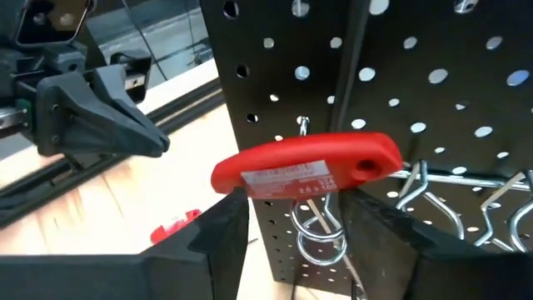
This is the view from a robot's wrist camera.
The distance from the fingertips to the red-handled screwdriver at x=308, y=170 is 20 millimeters.
